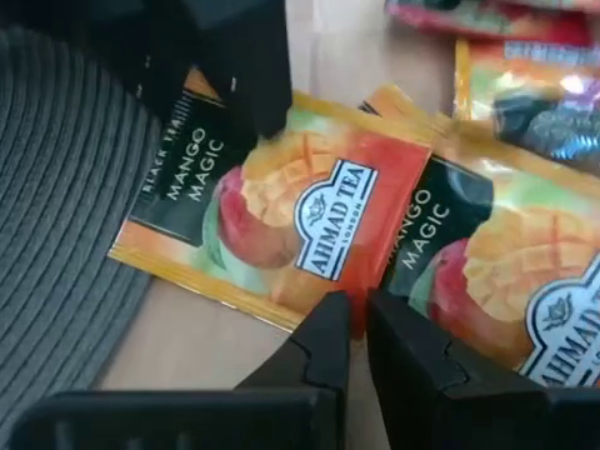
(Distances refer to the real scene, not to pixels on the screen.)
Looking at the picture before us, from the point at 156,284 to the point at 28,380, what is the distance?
0.039 meters

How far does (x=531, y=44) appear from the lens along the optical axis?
140 mm

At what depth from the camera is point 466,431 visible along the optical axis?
5.0cm

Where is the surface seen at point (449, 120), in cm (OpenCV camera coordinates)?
(4.3, -3.0, 11.6)

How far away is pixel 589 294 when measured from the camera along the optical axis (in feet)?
0.291

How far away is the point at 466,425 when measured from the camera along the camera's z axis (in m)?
0.050

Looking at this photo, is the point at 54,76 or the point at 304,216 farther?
the point at 54,76

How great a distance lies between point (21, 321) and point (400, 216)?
109mm

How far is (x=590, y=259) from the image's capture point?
9.1 centimetres

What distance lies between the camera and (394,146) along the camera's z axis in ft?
0.365

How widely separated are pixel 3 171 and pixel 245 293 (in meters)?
0.096

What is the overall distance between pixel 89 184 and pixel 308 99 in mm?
76

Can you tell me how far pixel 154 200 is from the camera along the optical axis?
123mm

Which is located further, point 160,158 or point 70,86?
point 70,86

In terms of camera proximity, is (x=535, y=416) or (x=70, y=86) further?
(x=70, y=86)

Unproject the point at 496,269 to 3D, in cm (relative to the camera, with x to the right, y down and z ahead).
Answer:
(4.7, 1.1, 9.5)

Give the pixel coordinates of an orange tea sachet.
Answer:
(289,213)

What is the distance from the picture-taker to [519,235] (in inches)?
3.78
